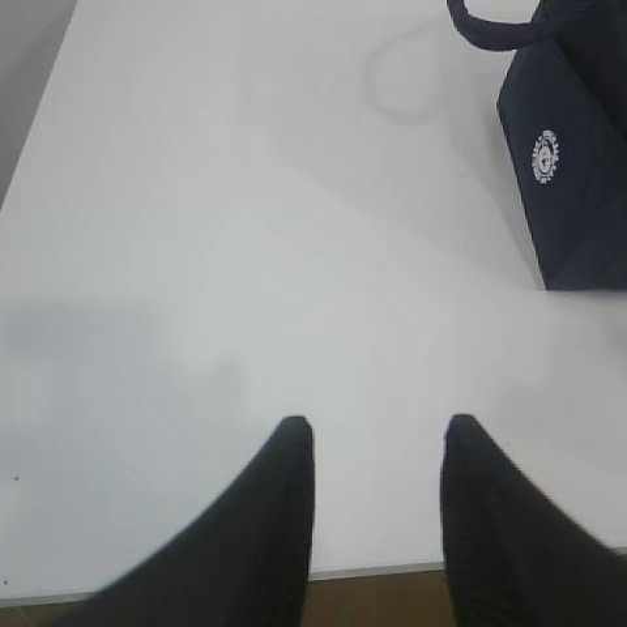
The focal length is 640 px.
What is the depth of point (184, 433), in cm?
36.8
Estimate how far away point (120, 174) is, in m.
0.495
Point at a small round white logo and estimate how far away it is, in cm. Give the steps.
Position in the image: (546, 149)
Endpoints: (539, 181), (552, 131)
Size in the image = √((552 − 539)² + (181 − 131)²) = 52 px
Real size ≈ 3.4 cm
Distance = focal length × real size ÷ size in the image = 640 × 3.4 ÷ 52 = 41.8 cm
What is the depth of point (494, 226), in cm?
47.1
